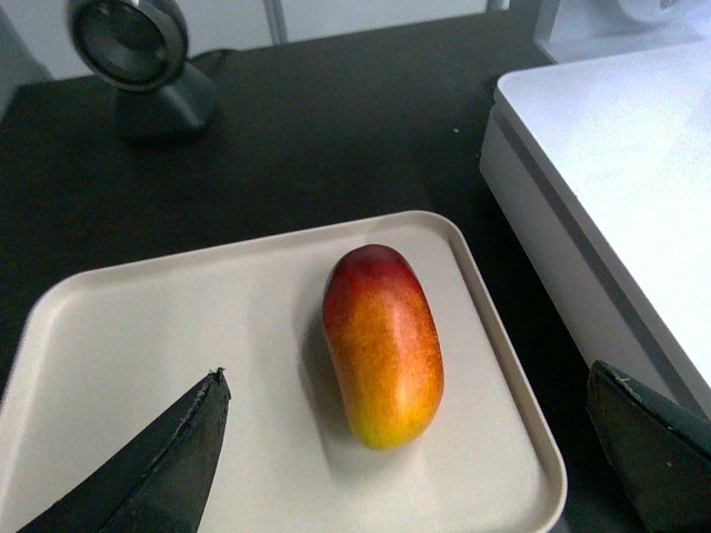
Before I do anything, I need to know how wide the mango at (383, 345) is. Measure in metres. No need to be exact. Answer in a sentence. The breadth of the mango at (383, 345) is about 0.06 metres.
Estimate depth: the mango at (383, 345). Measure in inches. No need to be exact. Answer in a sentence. From where the picture was taken, the mango at (383, 345) is about 9 inches away.
